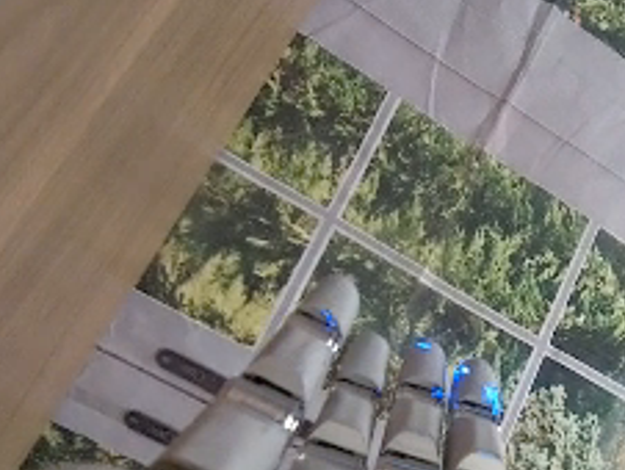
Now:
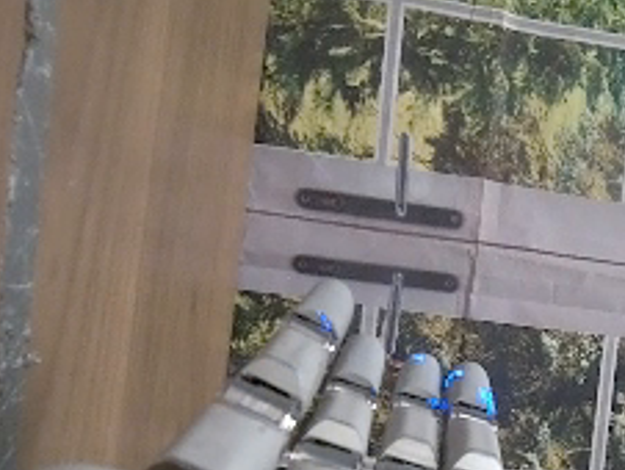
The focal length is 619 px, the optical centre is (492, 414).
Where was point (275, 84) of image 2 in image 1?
[180, 244]
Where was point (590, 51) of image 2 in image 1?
[492, 331]
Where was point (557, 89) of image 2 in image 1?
[451, 352]
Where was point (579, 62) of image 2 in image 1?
[479, 336]
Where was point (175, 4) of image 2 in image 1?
[58, 176]
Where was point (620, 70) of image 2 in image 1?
[514, 357]
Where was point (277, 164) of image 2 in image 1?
[151, 317]
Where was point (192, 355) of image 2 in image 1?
out of view
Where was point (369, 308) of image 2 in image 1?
out of view
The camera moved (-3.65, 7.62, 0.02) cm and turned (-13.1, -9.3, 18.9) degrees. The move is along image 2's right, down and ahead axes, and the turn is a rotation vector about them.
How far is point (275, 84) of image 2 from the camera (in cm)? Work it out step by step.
Match in image 1: (180, 244)
Lens distortion: small, but non-square pixels can throw off triangulation
Depth ≈ 45.9 cm
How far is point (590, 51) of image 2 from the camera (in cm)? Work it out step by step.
Match in image 1: (492, 331)
Lens distortion: small, but non-square pixels can throw off triangulation
Depth ≈ 48.9 cm
